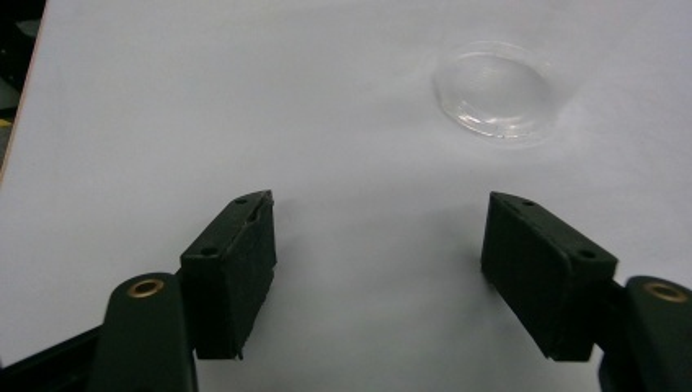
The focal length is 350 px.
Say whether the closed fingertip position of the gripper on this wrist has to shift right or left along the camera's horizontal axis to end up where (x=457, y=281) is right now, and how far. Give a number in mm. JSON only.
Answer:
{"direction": "right", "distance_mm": 38}

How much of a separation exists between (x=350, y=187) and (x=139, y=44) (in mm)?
158

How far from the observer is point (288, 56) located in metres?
0.219

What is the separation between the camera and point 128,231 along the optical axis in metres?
0.154

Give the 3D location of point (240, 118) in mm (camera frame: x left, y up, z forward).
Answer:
(58, 43, 196)

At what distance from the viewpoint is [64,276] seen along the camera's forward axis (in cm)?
14.0

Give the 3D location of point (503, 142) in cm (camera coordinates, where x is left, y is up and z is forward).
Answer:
(-8.9, 2.9, 19.8)

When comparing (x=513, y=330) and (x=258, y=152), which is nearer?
(x=513, y=330)

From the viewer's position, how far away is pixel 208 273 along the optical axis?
0.073 meters

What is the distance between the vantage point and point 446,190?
178 millimetres

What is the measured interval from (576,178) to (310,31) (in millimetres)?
184

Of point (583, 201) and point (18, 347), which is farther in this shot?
point (583, 201)

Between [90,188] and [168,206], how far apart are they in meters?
0.036

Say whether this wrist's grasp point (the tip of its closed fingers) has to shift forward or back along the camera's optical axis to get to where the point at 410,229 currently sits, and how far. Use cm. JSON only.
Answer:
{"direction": "forward", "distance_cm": 5.3}

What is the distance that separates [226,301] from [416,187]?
0.123 m

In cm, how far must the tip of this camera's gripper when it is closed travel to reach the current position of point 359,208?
5.8

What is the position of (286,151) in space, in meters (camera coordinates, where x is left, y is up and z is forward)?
(0.031, 0.023, 0.187)

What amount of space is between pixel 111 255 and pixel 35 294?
2.7 cm

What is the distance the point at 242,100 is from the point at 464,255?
0.145 metres

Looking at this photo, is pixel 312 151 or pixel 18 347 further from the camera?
pixel 312 151

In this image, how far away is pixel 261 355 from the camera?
132 millimetres

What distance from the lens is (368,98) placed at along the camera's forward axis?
20.5 cm

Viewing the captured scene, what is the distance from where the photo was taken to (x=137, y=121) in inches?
7.31

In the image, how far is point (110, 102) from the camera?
187mm

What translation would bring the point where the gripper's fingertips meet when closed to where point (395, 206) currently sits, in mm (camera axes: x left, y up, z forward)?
(-14, 1, 59)
